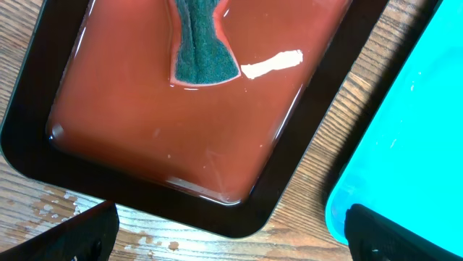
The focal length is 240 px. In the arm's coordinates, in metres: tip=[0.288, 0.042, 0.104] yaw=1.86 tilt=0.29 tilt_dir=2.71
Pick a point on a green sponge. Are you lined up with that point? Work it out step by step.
Green sponge: pixel (203, 57)
Going straight down, the gripper lands at: (205, 140)
Error right in the image ≈ -0.002 m
Error up in the image ≈ 0.065 m
Image right, in the arm's axes = (cos(yaw), sin(yaw)) = (cos(1.86), sin(1.86)) = (-0.285, 0.958)
Image up, in the arm's axes = (-sin(yaw), cos(yaw)) = (-0.958, -0.285)
Move = error right × image right + error up × image up = -0.002 × (-0.285, 0.958) + 0.065 × (-0.958, -0.285) = (-0.062, -0.020) m
Goal = tip + move = (0.288, 0.042) + (-0.062, -0.020) = (0.226, 0.022) m
Distance to move = √((-0.062)² + (-0.020)²) = 0.065 m
Lined up (within 0.02 m)? 0.065 ≥ 0.02, so no
